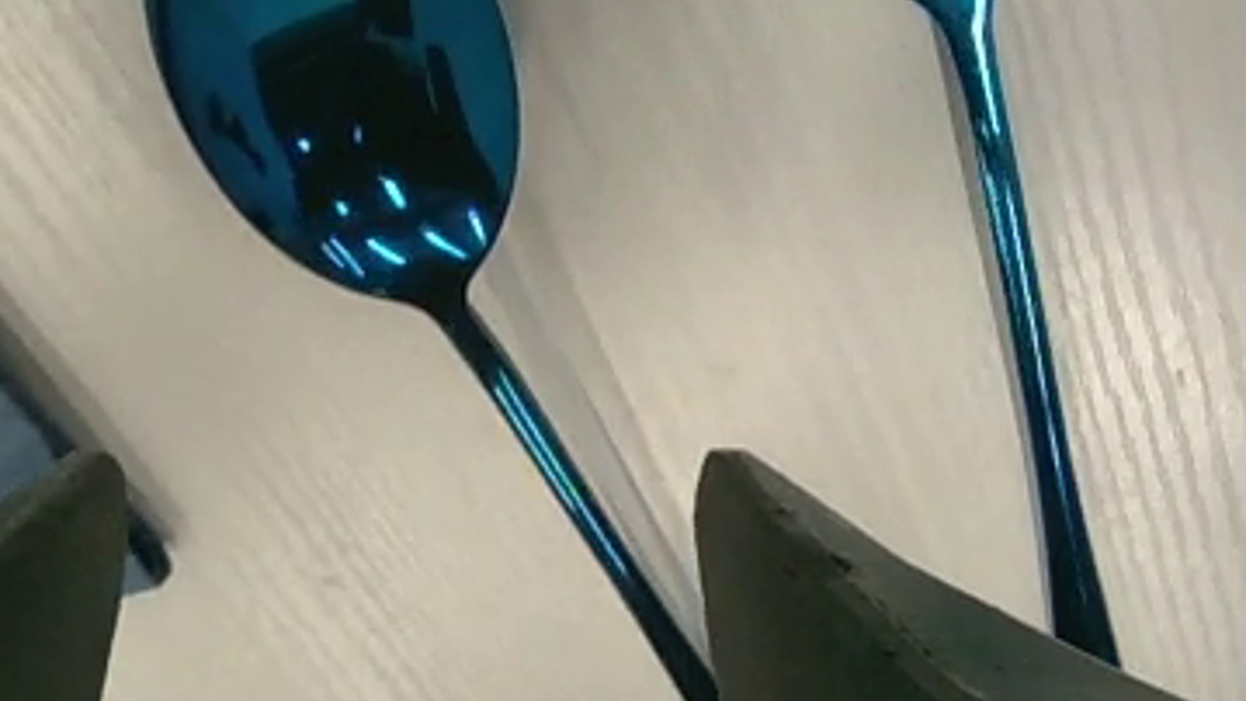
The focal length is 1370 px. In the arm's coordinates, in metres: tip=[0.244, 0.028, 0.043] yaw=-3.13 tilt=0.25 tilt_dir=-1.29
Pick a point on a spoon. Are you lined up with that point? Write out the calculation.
Spoon: pixel (327, 36)
Where the gripper would land: (422, 335)
Offset right in the picture ≈ -0.011 m
Offset up in the picture ≈ 0.038 m
Picture right, in the arm's axes = (cos(yaw), sin(yaw)) = (cos(-3.13), sin(-3.13)) = (-1.000, -0.012)
Picture up, in the arm's axes = (-sin(yaw), cos(yaw)) = (0.012, -1.000)
Move = offset right * picture right + offset up * picture up = -0.011 * (-1.000, -0.012) + 0.038 * (0.012, -1.000) = (0.011, -0.038) m
New position = tip + move = (0.244, 0.028) + (0.011, -0.038) = (0.255, -0.010) m
Length of the move = sqrt(0.011^2 + (-0.038)^2) = 0.040 m
Lined up (within 0.02 m)? 0.040 >= 0.02, so no
